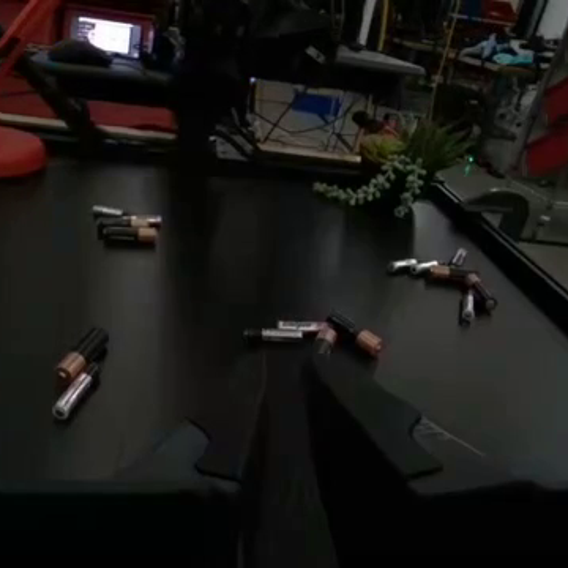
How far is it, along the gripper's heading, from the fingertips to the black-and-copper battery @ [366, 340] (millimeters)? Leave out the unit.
253

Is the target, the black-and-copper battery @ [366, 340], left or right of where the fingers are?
right

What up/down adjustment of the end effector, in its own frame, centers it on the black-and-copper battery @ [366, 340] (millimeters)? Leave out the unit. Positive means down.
119

